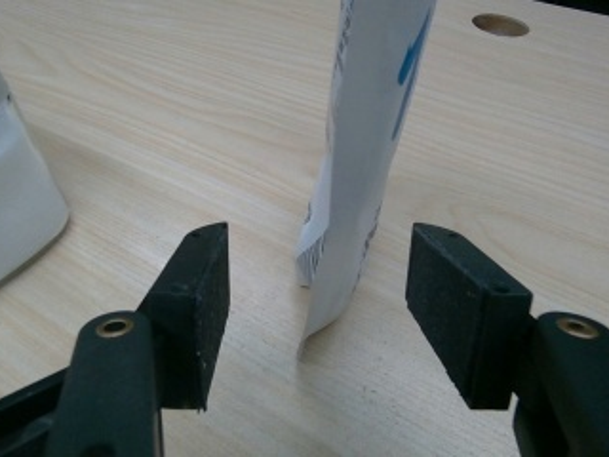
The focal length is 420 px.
Prompt: Estimate depth: the upright sachet at (362, 143). Use inches.
Response: 3.5 in

Prompt: How far away does the spot at pixel (177, 393) sit from the point where this was shot? Use inches.
Response: 2.9 in

Prompt: What's the camera's distance to the spot at pixel (29, 282)? Use inches.
Response: 6.6 in

Prompt: Let me know whether the spot at pixel (221, 395) is farther from the camera than 10 in.
Response: no

Prompt: Next: the spot at pixel (275, 288) or the spot at pixel (153, 174), which is closer to the camera?
Response: the spot at pixel (275, 288)

Prompt: Tell me the distance from the viewpoint to the spot at pixel (284, 282). Use inches.
Response: 7.0 in

Prompt: What's the distance from my viewpoint to the spot at pixel (113, 178)? Use inches.
Response: 8.4 in

